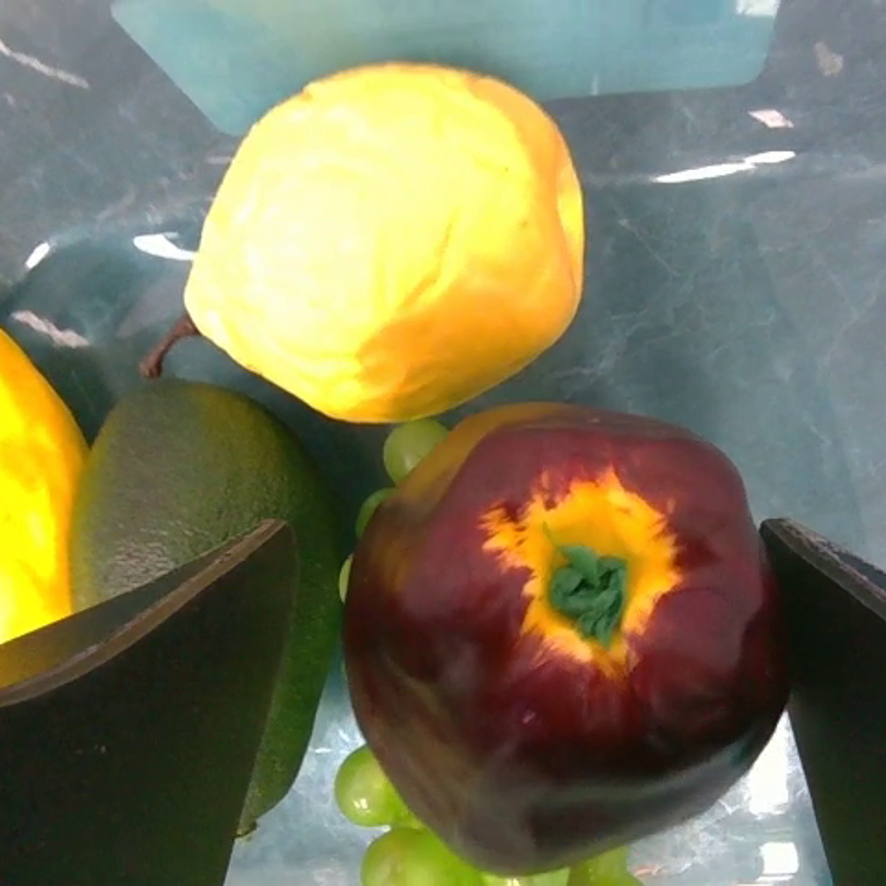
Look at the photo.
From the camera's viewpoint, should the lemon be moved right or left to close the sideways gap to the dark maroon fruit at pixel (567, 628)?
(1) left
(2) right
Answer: 2
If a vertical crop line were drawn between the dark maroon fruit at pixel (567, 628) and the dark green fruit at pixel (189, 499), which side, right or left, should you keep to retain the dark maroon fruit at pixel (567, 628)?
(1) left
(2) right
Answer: 2
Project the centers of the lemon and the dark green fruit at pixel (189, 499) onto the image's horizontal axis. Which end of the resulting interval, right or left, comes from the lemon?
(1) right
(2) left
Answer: 1
